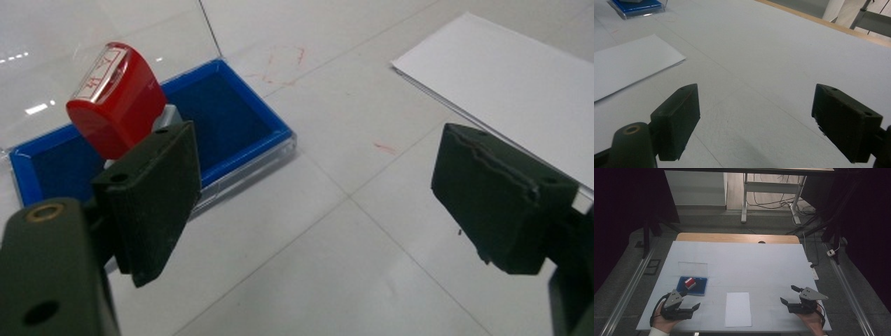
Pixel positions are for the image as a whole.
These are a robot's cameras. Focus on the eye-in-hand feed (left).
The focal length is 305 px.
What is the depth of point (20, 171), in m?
0.160
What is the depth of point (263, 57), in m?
0.234
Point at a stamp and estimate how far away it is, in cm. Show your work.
Pixel: (115, 98)
Edge pixels: (83, 133), (149, 67)
Apparent span = sqrt((149 - 83)**2 + (133 - 67)**2) = 93 px
True span ~ 4.1 cm
Distance = focal length * true span / apparent span = 305 * 4.1 / 93 = 13.4 cm
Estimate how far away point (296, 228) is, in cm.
15.8
